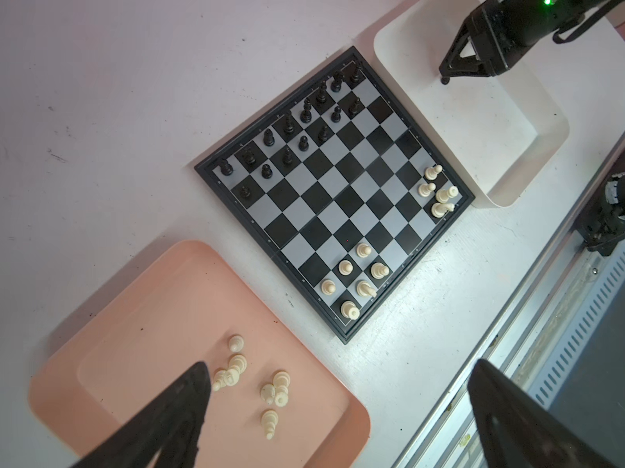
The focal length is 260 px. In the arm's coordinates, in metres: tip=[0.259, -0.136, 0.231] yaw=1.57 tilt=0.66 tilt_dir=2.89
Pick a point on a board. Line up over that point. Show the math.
Board: pixel (338, 194)
Spot straight below the gripper: (299, 310)
Error right in the picture: about 0.042 m
Error up in the picture: about 0.128 m
Picture right, in the arm's axes = (cos(yaw), sin(yaw)) = (cos(1.57), sin(1.57)) = (0.001, 1.000)
Picture up, in the arm's axes = (-sin(yaw), cos(yaw)) = (-1.000, 0.001)
Move = error right * picture right + error up * picture up = 0.042 * (0.001, 1.000) + 0.128 * (-1.000, 0.001) = (-0.128, 0.042) m
Goal = tip + move = (0.259, -0.136) + (-0.128, 0.042) = (0.131, -0.094) m
Distance to move = sqrt((-0.128)^2 + 0.042^2) = 0.135 m
Already lined up (within 0.02 m)? 0.135 >= 0.02, so no
